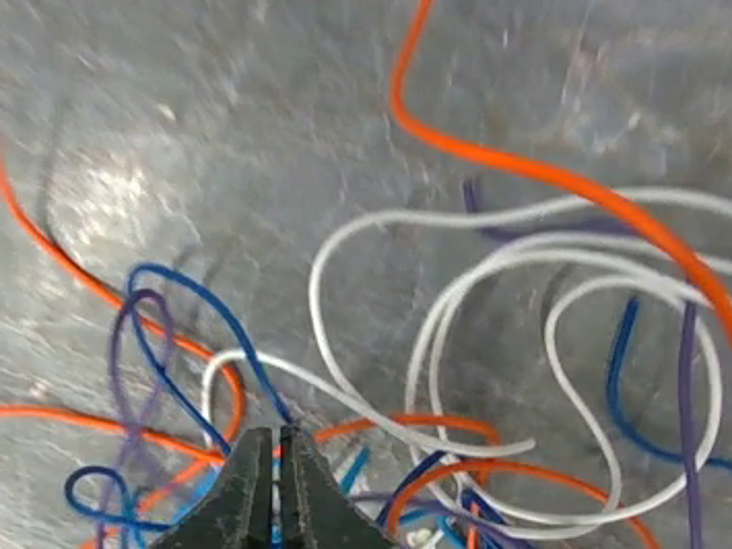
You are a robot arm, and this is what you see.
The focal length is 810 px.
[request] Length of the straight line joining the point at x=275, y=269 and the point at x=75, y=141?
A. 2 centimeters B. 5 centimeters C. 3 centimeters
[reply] B
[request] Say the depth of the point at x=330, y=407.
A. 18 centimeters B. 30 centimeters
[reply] A
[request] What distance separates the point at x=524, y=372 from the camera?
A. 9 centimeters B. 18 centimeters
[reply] B
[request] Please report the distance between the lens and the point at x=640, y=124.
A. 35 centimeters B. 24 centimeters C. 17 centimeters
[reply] C
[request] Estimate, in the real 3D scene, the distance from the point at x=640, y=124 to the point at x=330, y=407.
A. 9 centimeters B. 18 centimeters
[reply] A
